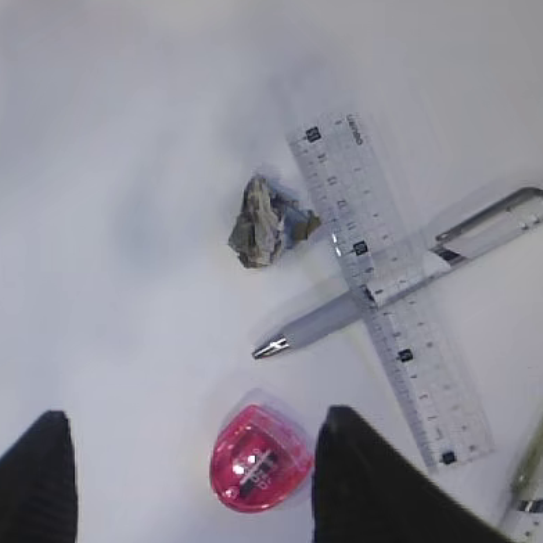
Tell me the horizontal and vertical moves to align the end effector with the pink sharpener at (262, 457). A rough figure will do.
=> 3 centimeters to the right, 11 centimeters down
How far ahead of the fingertips is the grey pen at (419, 269), measured along the gripper's pointing direction? A rough figure will do.
=> 16 centimeters
Let me know the depth of the pink sharpener at (262, 457). A rough figure will do.
=> 28 centimeters
Say whether the grey pen at (419, 269) is left of the gripper. Write 1 for yes and 0 for no.
=> 0
Determine whether the paper scrap at (268, 220) is positioned to the right of the gripper in the frame. Write 1 for yes and 0 for no.
=> 1
how far to the ruler at (389, 291) from the fingertips
A rough figure will do.
=> 18 centimeters
Tool tip moves 30 centimeters along its heading. Still short of the paper scrap at (268, 220) afterwards? Write 1 for yes and 0 for no.
=> 0
